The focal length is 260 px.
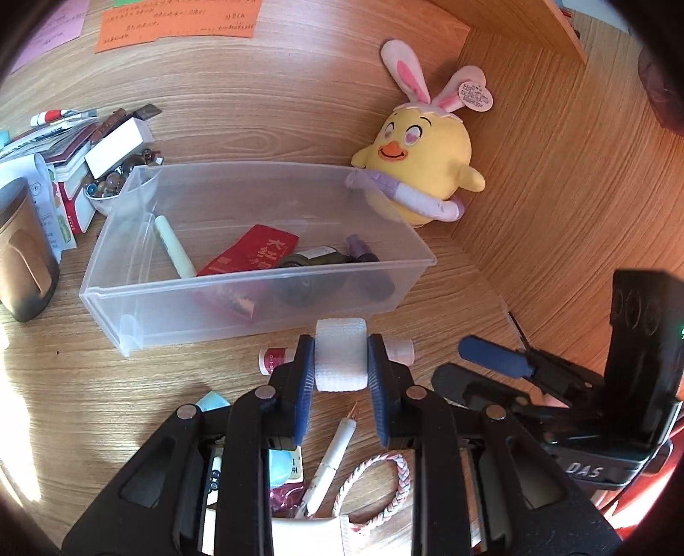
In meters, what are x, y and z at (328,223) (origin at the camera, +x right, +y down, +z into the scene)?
(-0.017, -0.068, 0.330)

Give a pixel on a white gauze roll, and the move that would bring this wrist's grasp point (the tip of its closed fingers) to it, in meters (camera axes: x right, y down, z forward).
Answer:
(341, 362), offset (0.000, 0.006, -0.011)

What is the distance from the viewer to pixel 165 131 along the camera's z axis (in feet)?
0.808

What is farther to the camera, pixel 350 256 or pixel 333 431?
pixel 350 256

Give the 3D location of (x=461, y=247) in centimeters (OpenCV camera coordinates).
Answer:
(19.1, -4.6, 38.9)

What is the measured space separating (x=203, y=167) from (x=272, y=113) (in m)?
0.145

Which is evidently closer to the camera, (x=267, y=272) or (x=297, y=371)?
(x=297, y=371)

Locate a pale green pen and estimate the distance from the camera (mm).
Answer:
[174,248], 210 mm

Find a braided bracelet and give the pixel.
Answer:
(385,483)

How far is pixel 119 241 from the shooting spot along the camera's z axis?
0.150 m

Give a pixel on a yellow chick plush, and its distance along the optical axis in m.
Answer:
(421, 158), 0.286 m

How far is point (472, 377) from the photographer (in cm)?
11.7

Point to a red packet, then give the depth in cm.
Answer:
(252, 250), 24.6 cm

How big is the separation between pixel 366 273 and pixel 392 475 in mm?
152

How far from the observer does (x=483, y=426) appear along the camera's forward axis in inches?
2.49

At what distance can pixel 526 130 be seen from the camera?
24.5 centimetres

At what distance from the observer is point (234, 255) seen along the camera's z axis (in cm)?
22.5

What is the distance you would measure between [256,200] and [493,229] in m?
0.320

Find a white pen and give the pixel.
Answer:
(334, 462)

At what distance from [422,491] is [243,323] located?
0.545 feet

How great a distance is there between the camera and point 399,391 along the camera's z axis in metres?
0.079

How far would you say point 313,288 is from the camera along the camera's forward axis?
0.577 feet

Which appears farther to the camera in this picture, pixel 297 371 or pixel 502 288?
pixel 502 288
